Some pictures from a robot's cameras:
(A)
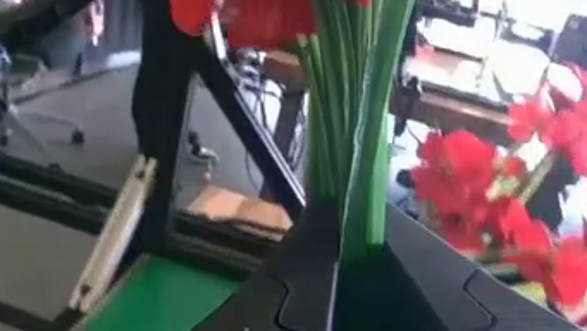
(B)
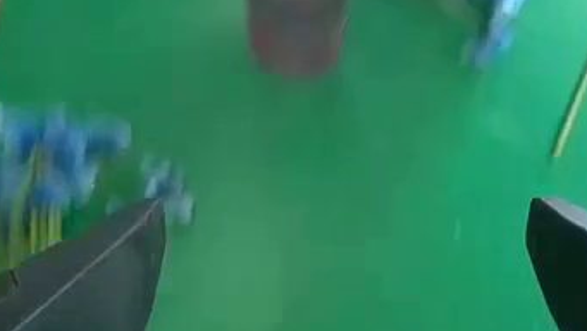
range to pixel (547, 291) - 10.1 centimetres
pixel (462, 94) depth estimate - 37.4 centimetres
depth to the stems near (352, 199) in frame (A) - 9.6 centimetres
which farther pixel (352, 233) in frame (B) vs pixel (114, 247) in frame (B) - pixel (352, 233) in frame (B)
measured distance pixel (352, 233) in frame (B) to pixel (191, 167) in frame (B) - 10.9 centimetres
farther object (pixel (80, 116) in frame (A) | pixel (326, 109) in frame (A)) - pixel (80, 116) in frame (A)
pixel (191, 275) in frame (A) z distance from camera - 58.6 centimetres
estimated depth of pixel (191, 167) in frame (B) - 35.8 centimetres
